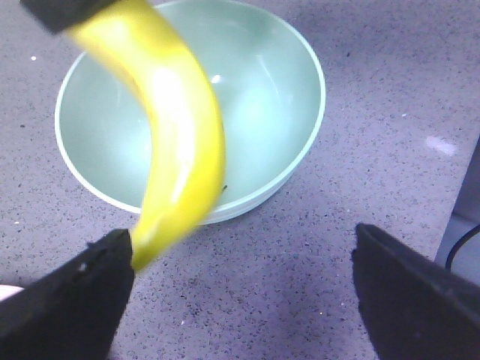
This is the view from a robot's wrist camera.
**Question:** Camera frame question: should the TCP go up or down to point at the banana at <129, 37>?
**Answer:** Shift up.

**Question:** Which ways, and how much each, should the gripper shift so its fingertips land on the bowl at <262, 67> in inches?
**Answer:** 0.9 inches right, 1.4 inches up and 9.7 inches forward to reach the bowl at <262, 67>.

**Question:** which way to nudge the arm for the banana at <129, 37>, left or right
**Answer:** Left, that's it.

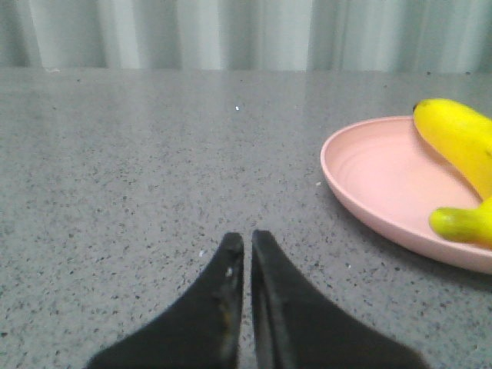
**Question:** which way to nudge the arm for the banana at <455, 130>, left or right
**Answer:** Right, that's it.

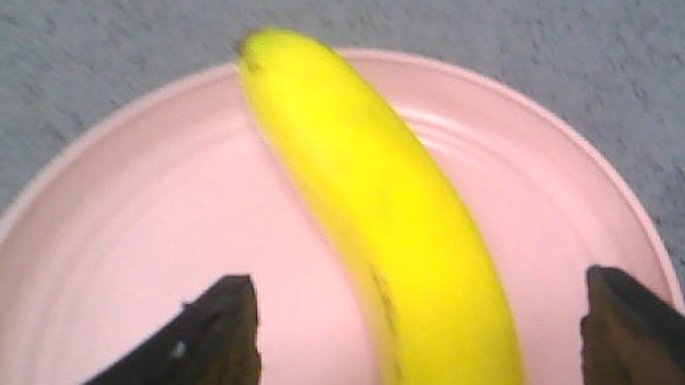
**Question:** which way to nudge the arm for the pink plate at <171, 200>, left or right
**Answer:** Left, that's it.

